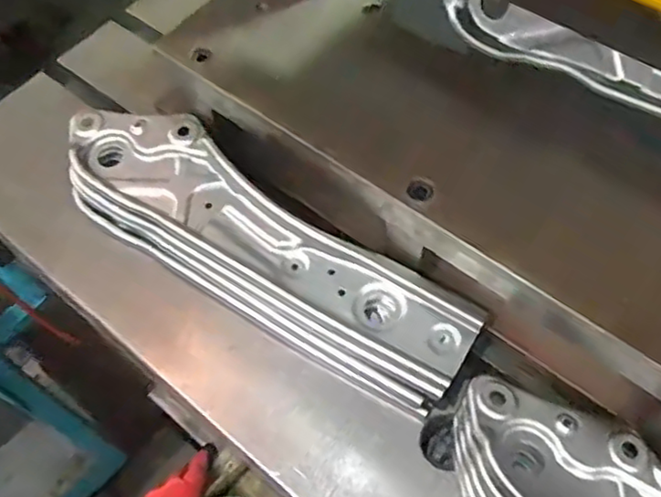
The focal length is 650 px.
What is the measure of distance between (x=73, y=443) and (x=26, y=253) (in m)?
0.576

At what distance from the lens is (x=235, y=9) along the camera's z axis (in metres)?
0.644

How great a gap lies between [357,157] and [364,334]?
0.169 metres

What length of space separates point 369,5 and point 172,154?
0.237 meters

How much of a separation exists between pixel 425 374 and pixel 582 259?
15.3 centimetres

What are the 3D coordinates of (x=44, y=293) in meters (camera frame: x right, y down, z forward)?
(-0.447, 0.071, 1.015)

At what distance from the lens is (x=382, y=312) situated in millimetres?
553

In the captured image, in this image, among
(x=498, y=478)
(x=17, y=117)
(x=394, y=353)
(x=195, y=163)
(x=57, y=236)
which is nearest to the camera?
(x=498, y=478)

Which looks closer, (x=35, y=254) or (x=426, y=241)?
(x=426, y=241)

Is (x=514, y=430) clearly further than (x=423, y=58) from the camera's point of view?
No

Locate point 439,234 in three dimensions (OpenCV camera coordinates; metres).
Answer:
(0.095, -0.012, 0.564)

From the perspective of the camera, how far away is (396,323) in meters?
0.550

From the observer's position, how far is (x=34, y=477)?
134.9cm

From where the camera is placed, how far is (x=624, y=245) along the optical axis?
0.492 metres

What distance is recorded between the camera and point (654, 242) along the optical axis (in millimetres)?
480

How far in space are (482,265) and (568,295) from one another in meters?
0.076

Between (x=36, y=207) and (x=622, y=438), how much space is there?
30.94 inches

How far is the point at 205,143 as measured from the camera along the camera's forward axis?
61.1cm

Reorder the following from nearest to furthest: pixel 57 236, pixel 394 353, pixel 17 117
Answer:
1. pixel 394 353
2. pixel 17 117
3. pixel 57 236

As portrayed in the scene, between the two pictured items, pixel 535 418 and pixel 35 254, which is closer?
pixel 535 418

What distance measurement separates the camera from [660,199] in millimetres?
475

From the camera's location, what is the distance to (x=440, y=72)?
0.578 m

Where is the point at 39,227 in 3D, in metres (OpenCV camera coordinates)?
(-0.420, -0.031, 0.940)
